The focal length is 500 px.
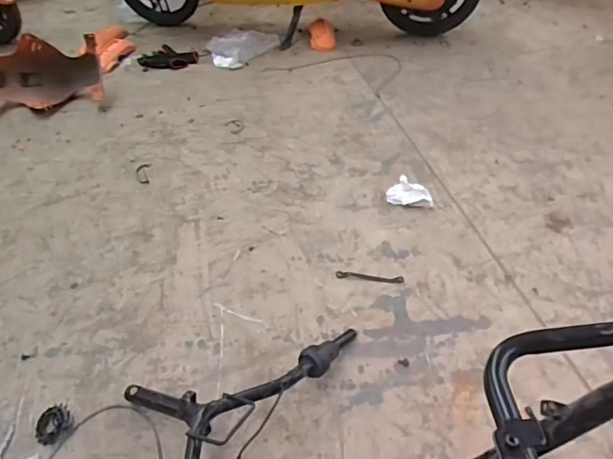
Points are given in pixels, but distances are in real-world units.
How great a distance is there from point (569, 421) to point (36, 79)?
1818 millimetres

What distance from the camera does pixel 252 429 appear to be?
790 mm

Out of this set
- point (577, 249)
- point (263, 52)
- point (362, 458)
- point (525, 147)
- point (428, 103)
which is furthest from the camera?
point (263, 52)

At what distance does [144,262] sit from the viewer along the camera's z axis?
106.4 cm

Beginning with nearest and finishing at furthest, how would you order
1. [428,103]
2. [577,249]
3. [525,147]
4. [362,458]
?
[362,458] < [577,249] < [525,147] < [428,103]

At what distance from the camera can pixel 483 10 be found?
2147 mm

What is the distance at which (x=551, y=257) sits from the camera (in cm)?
106.9

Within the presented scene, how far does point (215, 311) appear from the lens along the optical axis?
3.190 ft

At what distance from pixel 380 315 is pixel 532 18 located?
5.484ft

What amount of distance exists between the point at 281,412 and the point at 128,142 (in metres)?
0.980

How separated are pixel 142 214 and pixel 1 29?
1.447 metres

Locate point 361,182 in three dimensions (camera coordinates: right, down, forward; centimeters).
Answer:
(13.9, -12.1, 128.0)

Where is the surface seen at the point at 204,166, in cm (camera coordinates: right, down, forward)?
(-28.0, -17.3, 135.0)

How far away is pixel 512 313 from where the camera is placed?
37.66 inches

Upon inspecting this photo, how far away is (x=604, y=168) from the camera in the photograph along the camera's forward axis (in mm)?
1292

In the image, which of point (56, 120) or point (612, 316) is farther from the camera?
point (56, 120)

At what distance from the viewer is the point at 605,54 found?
180.2 cm

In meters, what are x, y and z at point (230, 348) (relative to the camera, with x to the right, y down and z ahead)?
(-0.140, 0.219, 0.904)

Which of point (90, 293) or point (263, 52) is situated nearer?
point (90, 293)

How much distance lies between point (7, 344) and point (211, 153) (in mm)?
719

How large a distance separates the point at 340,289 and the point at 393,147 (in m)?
0.545

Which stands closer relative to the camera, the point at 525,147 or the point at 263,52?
the point at 525,147

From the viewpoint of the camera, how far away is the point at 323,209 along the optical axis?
1.198 metres
